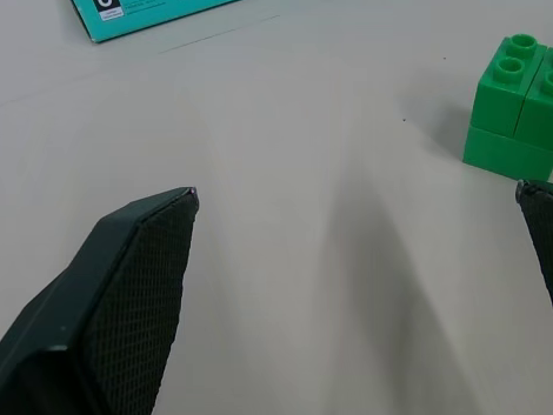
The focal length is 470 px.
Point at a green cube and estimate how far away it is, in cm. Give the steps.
Pixel: (510, 74)
Opposite edges: (483, 74), (527, 91)
Apparent span = √((527 - 483)² + (91 - 74)²) = 47 px
Actual span ≈ 1.5 cm
Distance from the camera = focal length × actual span / apparent span = 470 × 1.5 / 47 = 15.0 cm
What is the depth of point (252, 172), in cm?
18.2
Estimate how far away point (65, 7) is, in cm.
28.7
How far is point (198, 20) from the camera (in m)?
0.270
